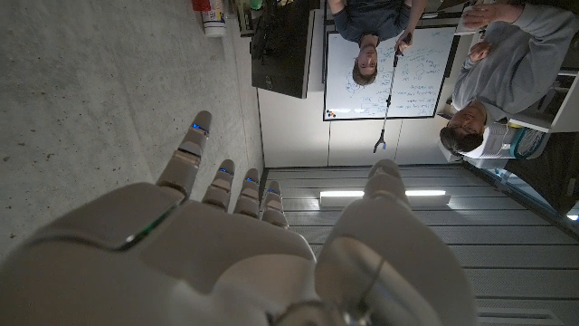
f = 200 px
1. Please report the distance between the lens and the surface at 317,62.
225 centimeters
2. the depth at the surface at 103,74?
49 centimeters
3. For this image, determine the depth of the surface at 441,92.
203 centimeters
4. Tell me how far into the scene the surface at 336,81 sits, measured from the camera.
206 centimeters
5. Depth estimate for the surface at 388,44, please.
190 centimeters
